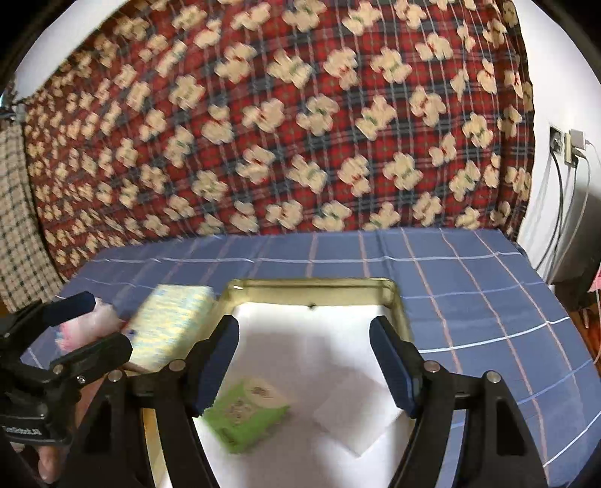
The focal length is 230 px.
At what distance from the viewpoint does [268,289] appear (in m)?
0.28

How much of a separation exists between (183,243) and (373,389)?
503 mm

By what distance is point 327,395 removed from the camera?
181 mm

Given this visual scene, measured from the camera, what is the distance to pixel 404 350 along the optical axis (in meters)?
0.08

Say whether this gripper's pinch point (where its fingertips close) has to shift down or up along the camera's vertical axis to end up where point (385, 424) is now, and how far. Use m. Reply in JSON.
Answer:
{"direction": "down", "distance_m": 0.086}

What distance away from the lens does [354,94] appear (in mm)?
320

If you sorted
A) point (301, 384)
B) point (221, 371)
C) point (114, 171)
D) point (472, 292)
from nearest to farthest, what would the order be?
point (221, 371) < point (301, 384) < point (472, 292) < point (114, 171)

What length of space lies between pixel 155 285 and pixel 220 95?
371 millimetres

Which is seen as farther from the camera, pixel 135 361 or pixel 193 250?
pixel 193 250

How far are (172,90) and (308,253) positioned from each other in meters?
0.42

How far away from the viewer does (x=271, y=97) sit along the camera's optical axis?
32.7cm

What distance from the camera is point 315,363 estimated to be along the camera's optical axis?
8.45 inches

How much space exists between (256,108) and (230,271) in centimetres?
29.3

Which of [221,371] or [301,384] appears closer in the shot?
[221,371]

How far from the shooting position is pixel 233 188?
0.43 meters

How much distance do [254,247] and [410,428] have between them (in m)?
0.40

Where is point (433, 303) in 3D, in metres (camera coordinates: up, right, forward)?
(-0.060, 0.175, 0.271)

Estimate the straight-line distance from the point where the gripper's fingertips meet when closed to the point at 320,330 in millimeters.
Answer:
131

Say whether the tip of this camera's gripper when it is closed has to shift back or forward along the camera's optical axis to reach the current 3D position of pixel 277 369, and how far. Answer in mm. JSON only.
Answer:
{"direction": "forward", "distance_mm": 83}

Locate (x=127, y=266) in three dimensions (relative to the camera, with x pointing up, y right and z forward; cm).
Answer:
(-1.9, -43.3, 44.7)

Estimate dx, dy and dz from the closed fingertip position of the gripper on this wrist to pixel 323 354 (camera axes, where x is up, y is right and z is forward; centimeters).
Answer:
(-6.3, 1.9, 9.4)

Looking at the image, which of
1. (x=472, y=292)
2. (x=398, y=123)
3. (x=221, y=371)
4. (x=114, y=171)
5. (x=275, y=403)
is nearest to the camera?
(x=221, y=371)

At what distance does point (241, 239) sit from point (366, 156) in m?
0.30

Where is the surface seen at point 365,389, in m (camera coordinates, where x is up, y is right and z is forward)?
(-0.105, 0.050, 0.160)

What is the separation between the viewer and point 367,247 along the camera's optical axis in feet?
1.33

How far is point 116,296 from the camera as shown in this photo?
344mm
